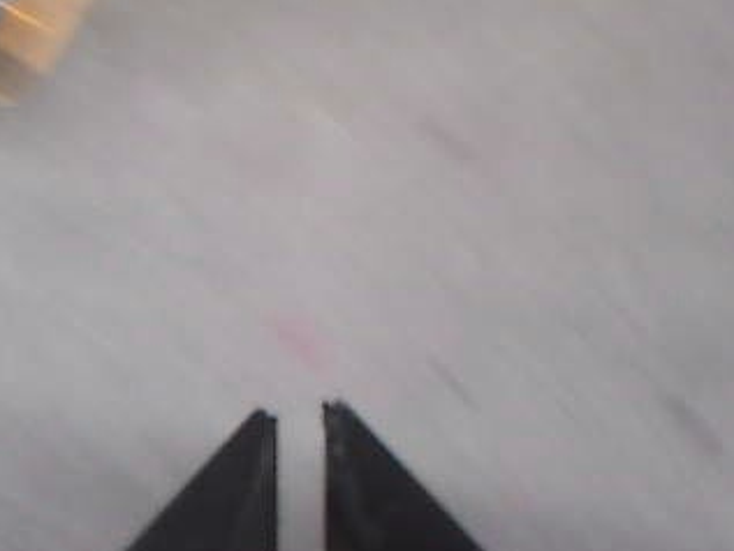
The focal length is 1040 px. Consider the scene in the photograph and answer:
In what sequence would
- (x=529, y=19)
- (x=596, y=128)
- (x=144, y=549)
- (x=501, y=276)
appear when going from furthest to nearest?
(x=529, y=19), (x=596, y=128), (x=501, y=276), (x=144, y=549)

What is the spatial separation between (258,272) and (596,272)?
8.3cm

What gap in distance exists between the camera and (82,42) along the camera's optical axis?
300mm

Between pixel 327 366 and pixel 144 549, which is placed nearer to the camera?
pixel 144 549

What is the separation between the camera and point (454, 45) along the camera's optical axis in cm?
31.1

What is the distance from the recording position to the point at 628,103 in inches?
11.80

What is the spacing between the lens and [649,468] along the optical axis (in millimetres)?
230

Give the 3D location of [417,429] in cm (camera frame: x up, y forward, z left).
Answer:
(-3.3, 23.1, -1.1)

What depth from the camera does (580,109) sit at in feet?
0.975

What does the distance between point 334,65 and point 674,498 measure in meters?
0.150

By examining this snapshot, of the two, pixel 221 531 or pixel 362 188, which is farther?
pixel 362 188

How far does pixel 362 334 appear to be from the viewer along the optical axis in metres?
0.245

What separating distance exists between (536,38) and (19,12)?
0.156 meters

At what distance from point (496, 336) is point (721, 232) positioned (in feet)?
0.226

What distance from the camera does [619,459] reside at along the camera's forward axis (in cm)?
23.1

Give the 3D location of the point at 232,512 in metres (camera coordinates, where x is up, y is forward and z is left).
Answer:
(-0.022, 0.098, 0.012)

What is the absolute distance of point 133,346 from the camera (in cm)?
23.9

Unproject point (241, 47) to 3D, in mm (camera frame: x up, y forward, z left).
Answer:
(67, 304, 37)

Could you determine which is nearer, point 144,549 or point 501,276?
point 144,549

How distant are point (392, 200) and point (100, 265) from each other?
0.076 m

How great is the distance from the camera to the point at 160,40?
30.3 cm

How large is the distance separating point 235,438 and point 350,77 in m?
0.197

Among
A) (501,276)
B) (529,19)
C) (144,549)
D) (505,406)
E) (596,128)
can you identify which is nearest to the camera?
(144,549)
